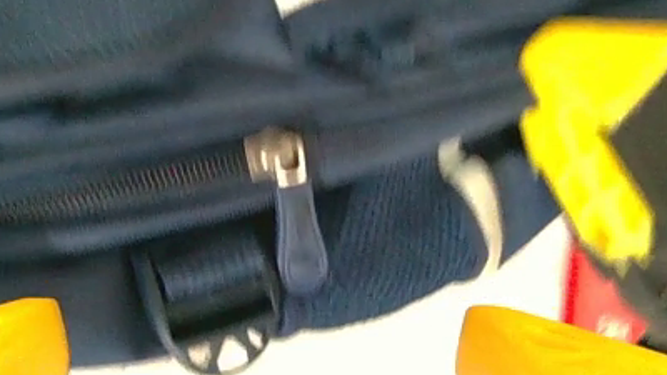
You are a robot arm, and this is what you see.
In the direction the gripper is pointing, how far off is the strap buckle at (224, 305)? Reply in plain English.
Estimated 5.3 centimeters.

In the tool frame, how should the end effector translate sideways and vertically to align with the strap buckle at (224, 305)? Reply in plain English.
The gripper should go 1.0 centimeters left and 4.6 centimeters down.

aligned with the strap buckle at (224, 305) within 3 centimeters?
No.

